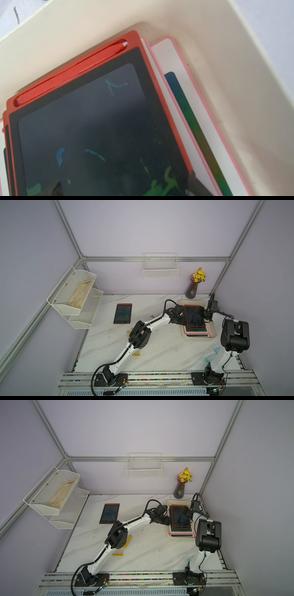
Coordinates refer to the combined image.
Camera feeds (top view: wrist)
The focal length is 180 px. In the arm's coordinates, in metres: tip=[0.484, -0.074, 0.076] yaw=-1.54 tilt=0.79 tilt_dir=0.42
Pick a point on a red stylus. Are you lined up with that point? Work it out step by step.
Red stylus: pixel (69, 72)
Where the gripper would land if lowered vertically: (139, 178)
Gap right in the image ≈ -0.064 m
Gap up in the image ≈ 0.080 m
Image right, in the arm's axes = (cos(yaw), sin(yaw)) = (cos(-1.54), sin(-1.54)) = (0.031, -1.000)
Image up, in the arm's axes = (-sin(yaw), cos(yaw)) = (1.000, 0.031)
Move = gap right * image right + gap up * image up = -0.064 * (0.031, -1.000) + 0.080 * (1.000, 0.031) = (0.078, 0.066) m
New position = tip + move = (0.484, -0.074) + (0.078, 0.066) = (0.562, -0.008) m
Length of the move = sqrt(0.078^2 + 0.066^2) = 0.102 m
Lined up (within 0.02 m)? 0.102 >= 0.02, so no
